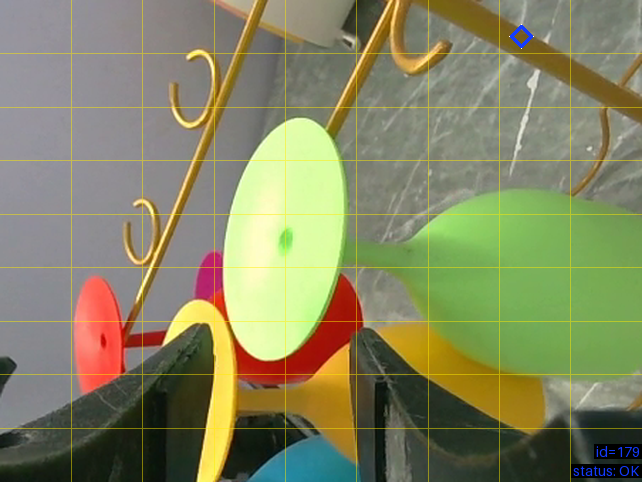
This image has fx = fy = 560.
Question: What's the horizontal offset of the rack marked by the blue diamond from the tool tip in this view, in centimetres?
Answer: My estimate is 9.1 centimetres to the right.

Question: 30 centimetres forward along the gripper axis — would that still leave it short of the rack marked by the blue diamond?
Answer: nope

